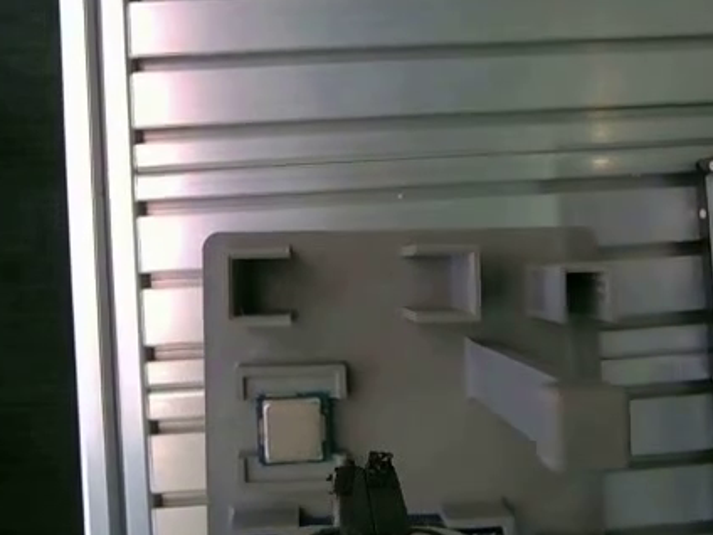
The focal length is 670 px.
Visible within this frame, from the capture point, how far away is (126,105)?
35.7cm

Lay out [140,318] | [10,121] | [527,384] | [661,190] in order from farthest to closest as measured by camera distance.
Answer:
[10,121]
[661,190]
[140,318]
[527,384]

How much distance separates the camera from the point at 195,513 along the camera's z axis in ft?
1.196

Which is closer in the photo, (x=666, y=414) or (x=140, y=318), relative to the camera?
(x=140, y=318)

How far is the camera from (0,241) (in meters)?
1.164

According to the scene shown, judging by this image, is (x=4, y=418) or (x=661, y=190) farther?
(x=4, y=418)

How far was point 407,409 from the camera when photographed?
0.368 m

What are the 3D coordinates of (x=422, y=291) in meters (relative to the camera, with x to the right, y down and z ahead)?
(0.036, 0.013, 0.368)

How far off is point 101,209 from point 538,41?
0.265 meters

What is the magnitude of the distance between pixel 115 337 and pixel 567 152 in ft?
0.899

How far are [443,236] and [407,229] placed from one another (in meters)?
0.020

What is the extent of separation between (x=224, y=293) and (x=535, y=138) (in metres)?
0.195

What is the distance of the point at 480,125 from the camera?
376 millimetres

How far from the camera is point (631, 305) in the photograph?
0.385 meters

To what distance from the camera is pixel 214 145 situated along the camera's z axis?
36.3 centimetres

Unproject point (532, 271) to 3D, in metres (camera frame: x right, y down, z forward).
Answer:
(0.095, 0.002, 0.365)

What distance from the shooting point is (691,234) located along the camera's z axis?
0.388 metres

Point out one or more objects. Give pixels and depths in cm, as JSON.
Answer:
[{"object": "cpu", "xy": [286, 428], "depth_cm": 34.8}, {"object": "grey moulded tray", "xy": [362, 328], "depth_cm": 36.5}]
